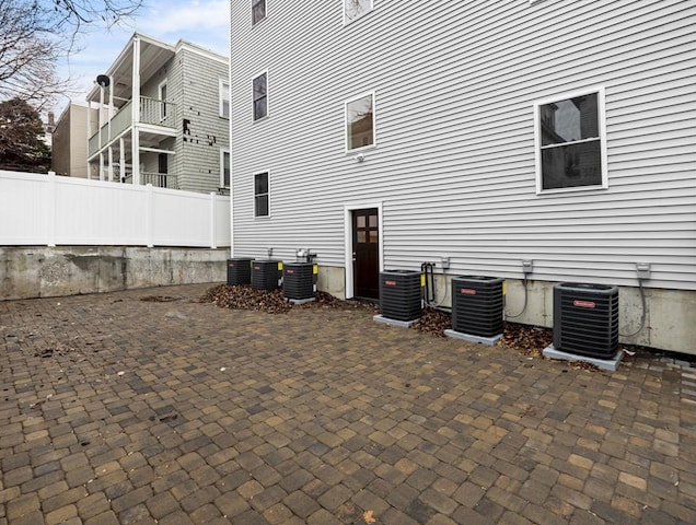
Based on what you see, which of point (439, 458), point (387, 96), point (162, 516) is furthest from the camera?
point (387, 96)

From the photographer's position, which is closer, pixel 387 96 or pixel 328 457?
pixel 328 457

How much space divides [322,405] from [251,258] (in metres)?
8.59

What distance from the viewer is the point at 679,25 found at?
182 inches

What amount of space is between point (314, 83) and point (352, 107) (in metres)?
1.65

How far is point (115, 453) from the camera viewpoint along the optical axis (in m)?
2.67

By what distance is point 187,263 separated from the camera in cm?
1187

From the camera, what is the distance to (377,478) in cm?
241

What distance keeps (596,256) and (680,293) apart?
1.01 m

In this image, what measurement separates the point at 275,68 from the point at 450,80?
244 inches

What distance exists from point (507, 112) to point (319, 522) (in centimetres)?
633

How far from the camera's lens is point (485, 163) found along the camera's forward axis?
637cm

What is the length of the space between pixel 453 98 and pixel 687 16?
3.18 m

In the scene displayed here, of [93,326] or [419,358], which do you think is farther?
[93,326]

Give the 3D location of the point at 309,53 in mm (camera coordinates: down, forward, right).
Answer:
(-5584, 9754, -1035)

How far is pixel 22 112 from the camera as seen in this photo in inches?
460

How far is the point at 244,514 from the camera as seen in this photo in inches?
82.2

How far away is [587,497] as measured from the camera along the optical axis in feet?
7.30

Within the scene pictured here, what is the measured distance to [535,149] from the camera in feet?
18.9

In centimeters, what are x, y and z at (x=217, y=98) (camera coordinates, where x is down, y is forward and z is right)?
(-671, 1501, -536)

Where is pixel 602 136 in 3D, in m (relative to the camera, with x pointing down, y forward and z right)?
(-1.78, 5.17, 3.59)

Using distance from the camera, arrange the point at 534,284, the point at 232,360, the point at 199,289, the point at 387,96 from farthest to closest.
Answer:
the point at 199,289 → the point at 387,96 → the point at 534,284 → the point at 232,360

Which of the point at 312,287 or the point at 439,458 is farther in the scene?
the point at 312,287
